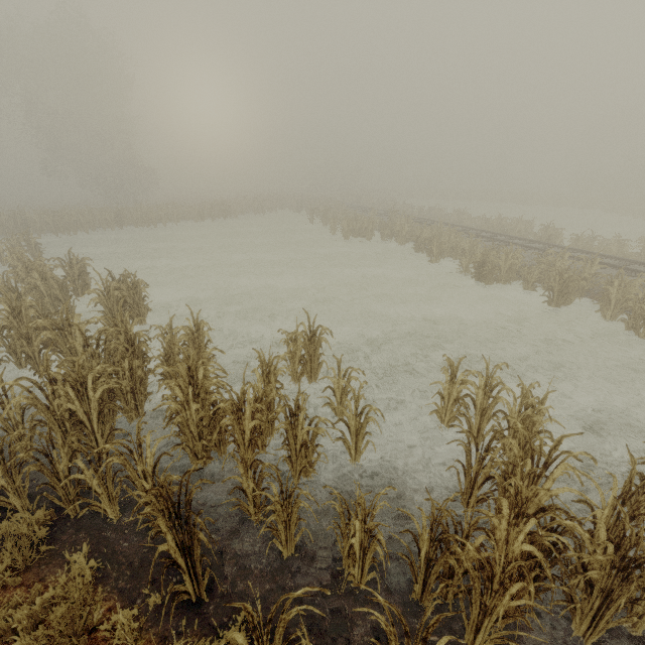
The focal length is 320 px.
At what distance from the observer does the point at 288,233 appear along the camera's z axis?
26.9m

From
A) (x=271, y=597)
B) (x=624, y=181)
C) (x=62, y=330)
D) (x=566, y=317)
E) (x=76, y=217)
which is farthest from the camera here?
(x=624, y=181)

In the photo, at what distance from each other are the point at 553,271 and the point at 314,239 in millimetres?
15985

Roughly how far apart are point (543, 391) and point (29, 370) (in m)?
11.8

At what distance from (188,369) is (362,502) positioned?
366 centimetres

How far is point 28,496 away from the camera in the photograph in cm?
482

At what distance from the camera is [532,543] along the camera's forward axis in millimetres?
3195

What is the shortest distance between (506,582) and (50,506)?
5843mm

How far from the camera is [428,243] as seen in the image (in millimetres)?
17938

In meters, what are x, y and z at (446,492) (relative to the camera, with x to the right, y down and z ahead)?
(1.91, 2.61, 4.96)

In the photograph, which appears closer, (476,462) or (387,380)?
(476,462)

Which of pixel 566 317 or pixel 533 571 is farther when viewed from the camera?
pixel 566 317

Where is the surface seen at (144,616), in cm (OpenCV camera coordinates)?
(-193, 319, 350)

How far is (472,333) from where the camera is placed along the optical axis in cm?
1027

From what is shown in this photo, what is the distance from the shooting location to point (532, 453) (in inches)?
143

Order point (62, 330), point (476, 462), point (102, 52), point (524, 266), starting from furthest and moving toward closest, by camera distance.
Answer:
point (102, 52)
point (524, 266)
point (62, 330)
point (476, 462)

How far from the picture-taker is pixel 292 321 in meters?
11.0

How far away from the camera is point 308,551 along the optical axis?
13.5 feet

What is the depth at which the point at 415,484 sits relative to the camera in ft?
16.7

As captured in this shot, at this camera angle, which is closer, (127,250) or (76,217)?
(127,250)

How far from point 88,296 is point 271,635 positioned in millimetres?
13842
